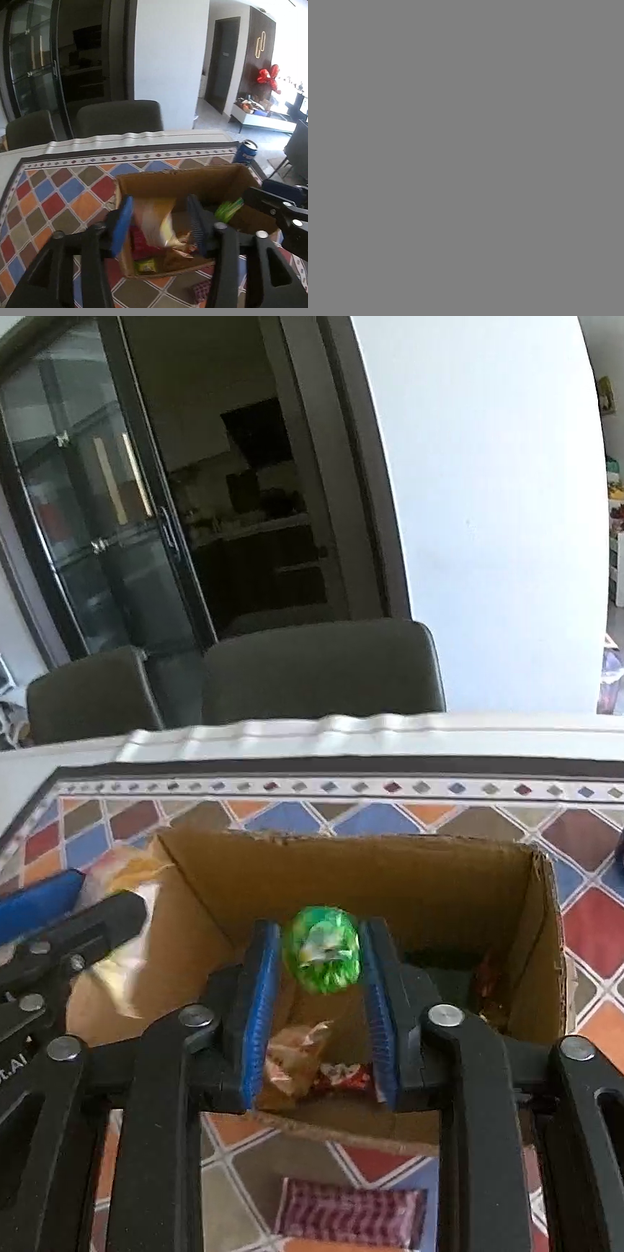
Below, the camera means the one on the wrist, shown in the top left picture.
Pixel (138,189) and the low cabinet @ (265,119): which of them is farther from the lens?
The low cabinet @ (265,119).

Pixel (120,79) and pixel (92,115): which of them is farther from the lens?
Pixel (120,79).

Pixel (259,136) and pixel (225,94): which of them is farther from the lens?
Pixel (225,94).

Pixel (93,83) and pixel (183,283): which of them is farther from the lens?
Pixel (93,83).

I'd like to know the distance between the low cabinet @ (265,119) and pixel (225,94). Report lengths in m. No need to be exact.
0.9 m.

